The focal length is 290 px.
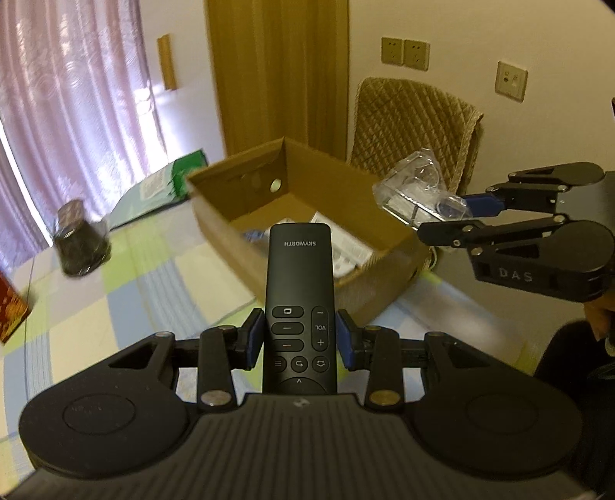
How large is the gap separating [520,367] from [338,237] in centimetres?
33.3

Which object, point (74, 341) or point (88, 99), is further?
point (88, 99)

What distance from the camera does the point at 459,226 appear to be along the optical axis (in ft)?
0.571

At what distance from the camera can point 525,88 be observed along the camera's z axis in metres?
0.478

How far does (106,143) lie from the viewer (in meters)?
1.110

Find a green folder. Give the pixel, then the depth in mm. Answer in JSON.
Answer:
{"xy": [169, 188], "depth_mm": 577}

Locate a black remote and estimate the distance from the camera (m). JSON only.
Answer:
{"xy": [299, 292], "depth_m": 0.157}

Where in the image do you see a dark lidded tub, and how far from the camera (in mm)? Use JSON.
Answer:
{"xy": [80, 246], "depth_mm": 429}

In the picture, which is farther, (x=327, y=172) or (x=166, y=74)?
(x=166, y=74)

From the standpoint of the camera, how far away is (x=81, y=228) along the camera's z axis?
1.412 ft

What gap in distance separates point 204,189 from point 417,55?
0.710 m

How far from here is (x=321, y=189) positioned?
0.519 meters

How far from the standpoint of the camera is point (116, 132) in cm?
112.0

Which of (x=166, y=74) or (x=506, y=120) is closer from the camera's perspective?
(x=506, y=120)

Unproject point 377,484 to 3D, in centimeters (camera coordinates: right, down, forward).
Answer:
(1.2, 4.0, 3.6)

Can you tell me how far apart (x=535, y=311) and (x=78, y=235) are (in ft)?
4.101

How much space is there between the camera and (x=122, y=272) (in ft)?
1.489

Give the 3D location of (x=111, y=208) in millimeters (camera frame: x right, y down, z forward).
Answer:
(-1075, -222, 1305)

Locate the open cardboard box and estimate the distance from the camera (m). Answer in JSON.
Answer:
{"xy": [230, 234], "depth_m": 0.346}

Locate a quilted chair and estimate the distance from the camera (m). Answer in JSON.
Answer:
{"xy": [416, 126], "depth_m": 0.738}

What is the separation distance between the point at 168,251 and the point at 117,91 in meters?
1.127

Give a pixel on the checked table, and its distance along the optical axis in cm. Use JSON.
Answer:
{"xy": [126, 292], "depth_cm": 42.0}

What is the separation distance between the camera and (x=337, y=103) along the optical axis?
0.928 meters
